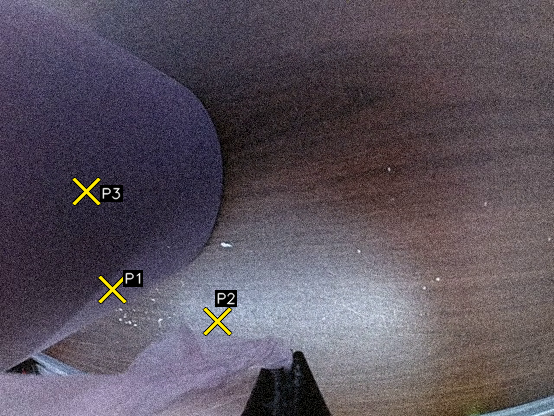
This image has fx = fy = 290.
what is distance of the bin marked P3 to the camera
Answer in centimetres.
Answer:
9.7cm
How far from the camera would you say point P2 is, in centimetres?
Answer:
23.4cm
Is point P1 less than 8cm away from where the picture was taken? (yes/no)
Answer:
no
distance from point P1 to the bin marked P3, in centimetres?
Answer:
6.1cm
